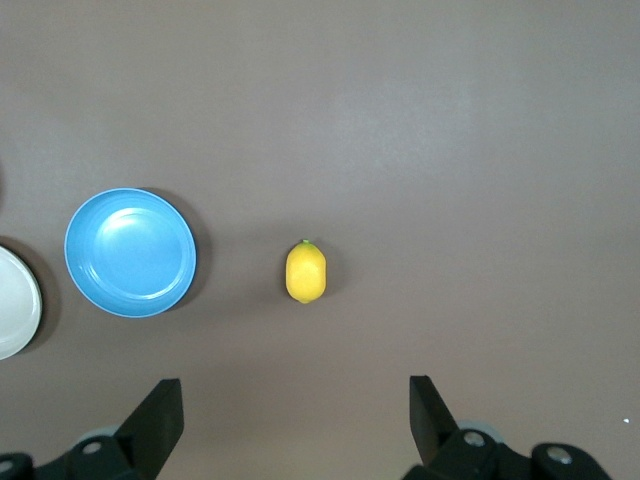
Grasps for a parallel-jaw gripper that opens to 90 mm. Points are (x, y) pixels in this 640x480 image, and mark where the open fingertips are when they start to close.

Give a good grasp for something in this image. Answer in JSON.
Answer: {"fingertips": [[280, 271], [332, 271]]}

